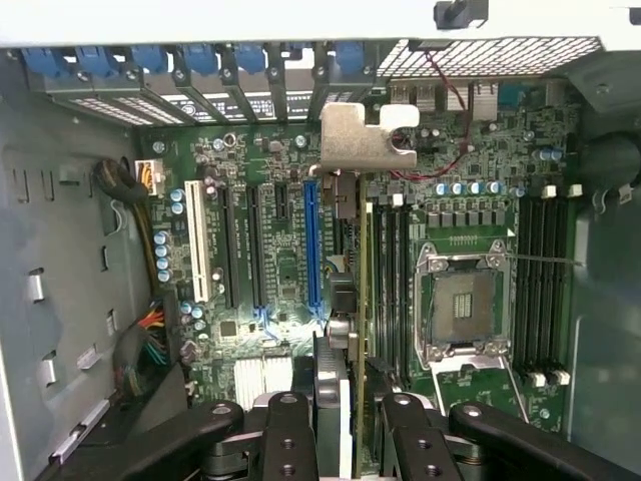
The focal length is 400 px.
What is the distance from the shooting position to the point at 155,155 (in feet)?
0.912

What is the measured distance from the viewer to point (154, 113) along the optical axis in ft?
0.749

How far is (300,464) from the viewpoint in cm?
7.6

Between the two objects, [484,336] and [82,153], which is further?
[484,336]

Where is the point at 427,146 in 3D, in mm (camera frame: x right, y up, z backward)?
(78, 72, -288)

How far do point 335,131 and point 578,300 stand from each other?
0.970ft

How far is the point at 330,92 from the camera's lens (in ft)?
0.630

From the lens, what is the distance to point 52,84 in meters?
0.165

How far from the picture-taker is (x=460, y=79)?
0.253 meters

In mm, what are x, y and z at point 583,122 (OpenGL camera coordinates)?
(196, 91, -290)

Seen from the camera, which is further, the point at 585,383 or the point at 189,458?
the point at 585,383

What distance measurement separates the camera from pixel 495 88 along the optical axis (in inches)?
10.14

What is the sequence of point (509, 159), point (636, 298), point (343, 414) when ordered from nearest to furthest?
point (343, 414) → point (636, 298) → point (509, 159)

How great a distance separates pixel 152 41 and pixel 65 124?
3.78 inches

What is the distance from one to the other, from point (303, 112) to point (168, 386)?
0.645 ft

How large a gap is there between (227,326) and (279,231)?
0.082 m

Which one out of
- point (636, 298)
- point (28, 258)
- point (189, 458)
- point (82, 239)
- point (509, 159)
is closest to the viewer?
point (189, 458)

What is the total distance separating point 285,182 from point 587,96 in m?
0.201

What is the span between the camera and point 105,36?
0.127 m

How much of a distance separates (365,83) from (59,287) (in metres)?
0.171

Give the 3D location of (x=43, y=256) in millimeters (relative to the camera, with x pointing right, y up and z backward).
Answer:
(-123, -5, -174)

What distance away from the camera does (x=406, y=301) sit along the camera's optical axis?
0.997ft

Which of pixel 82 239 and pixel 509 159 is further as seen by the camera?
pixel 509 159
